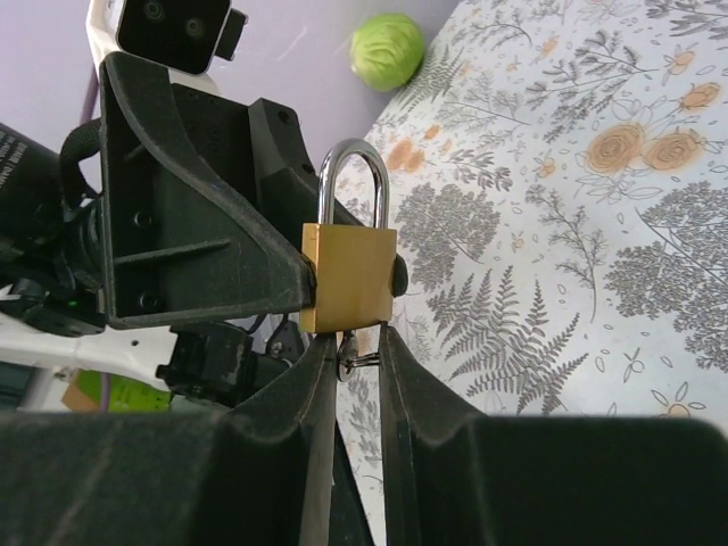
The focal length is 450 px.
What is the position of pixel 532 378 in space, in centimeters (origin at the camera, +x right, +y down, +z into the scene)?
(11.3, 6.7, 29.8)

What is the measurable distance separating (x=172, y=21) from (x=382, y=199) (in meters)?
0.133

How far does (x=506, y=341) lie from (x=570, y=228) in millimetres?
94

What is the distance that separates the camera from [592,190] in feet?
1.043

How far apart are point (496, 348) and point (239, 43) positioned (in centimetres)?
52.0

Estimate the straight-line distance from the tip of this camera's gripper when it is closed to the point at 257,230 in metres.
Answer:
0.049

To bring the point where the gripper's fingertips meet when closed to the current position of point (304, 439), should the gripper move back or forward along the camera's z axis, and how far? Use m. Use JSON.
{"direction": "back", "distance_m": 0.090}

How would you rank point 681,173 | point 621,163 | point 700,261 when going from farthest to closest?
point 621,163
point 681,173
point 700,261

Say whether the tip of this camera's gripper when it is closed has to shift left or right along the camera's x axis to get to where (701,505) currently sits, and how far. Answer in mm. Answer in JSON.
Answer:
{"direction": "right", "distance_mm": 25}

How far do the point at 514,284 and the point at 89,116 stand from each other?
1.885 ft

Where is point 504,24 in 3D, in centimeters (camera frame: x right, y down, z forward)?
(15.4, -27.9, 48.7)

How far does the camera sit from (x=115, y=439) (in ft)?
0.110

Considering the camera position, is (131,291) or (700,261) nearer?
(131,291)

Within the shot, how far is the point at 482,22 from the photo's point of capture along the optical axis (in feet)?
1.723

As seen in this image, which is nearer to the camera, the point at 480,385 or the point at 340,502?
the point at 480,385

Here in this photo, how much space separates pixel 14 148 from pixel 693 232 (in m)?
0.355

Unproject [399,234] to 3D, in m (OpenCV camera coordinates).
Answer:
(0.038, -0.047, 0.486)

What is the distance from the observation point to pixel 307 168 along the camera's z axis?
0.661 feet

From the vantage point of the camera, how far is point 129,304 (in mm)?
156

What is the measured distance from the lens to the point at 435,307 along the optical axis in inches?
15.68

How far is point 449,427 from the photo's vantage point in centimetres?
6.7

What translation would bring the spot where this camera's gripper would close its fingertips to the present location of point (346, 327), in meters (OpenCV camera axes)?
(-0.004, -0.005, -0.016)

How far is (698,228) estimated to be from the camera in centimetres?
25.3

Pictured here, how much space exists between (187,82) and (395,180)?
35.5cm

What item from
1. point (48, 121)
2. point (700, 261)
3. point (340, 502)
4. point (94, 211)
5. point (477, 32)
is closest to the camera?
point (94, 211)

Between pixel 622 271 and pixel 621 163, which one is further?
pixel 621 163

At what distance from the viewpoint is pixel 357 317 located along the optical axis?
0.445 feet
